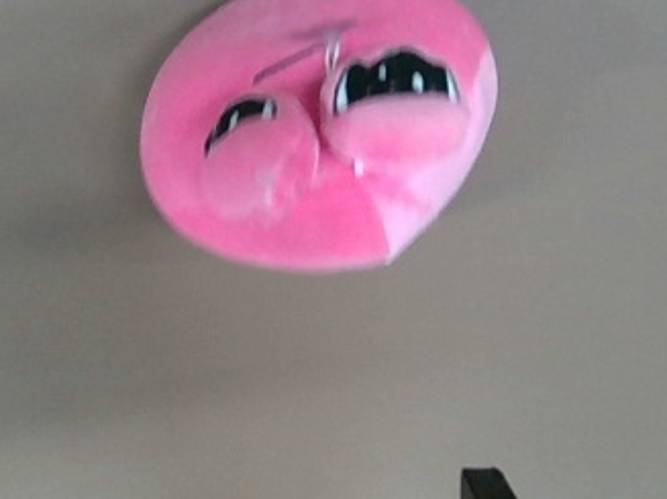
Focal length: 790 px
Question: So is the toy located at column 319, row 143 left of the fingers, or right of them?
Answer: right

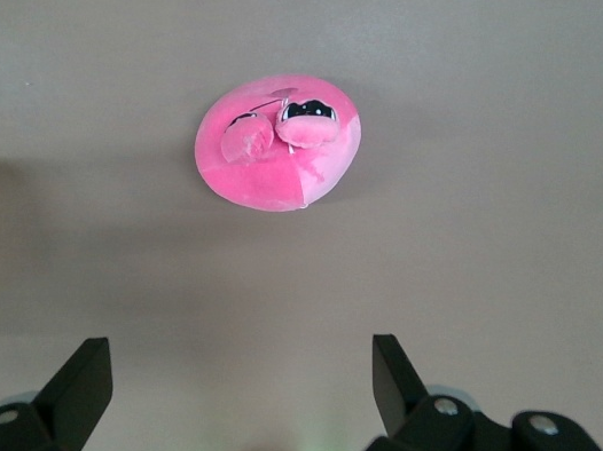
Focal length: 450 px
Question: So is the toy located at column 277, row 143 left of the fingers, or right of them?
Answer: right

